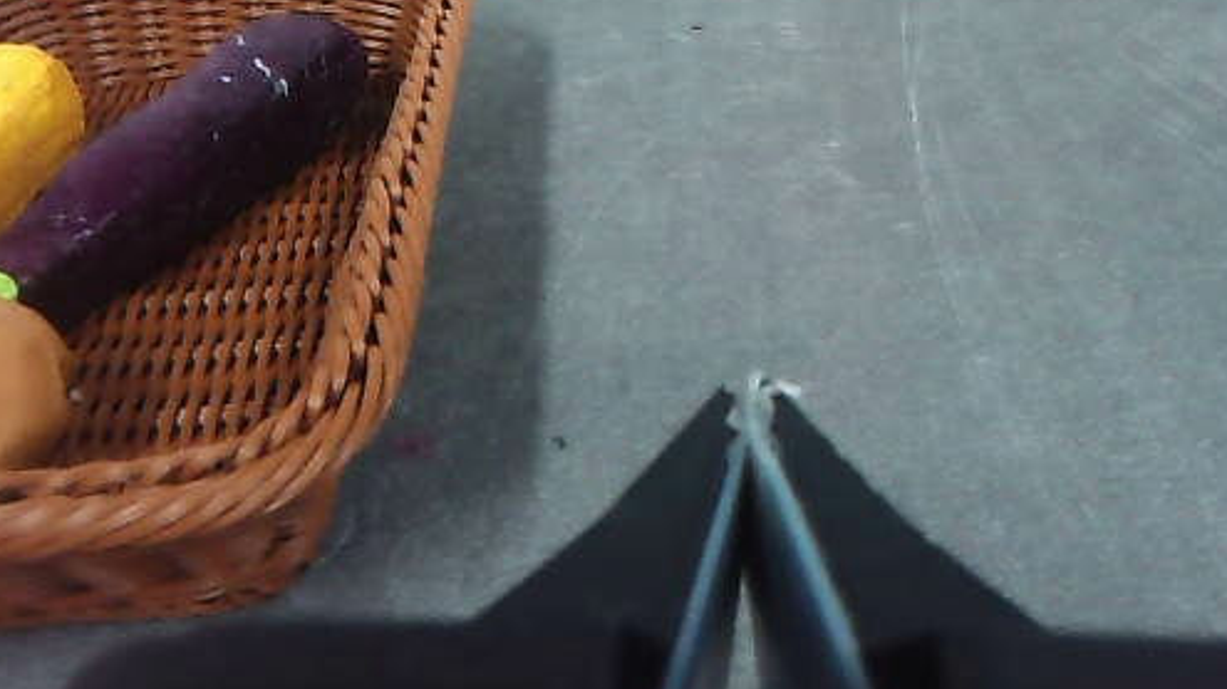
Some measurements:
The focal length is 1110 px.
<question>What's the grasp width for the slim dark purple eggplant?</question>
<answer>3.8cm</answer>
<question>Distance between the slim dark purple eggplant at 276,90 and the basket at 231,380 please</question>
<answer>It's about 9.4cm.</answer>
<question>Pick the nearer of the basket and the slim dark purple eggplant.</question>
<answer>the basket</answer>
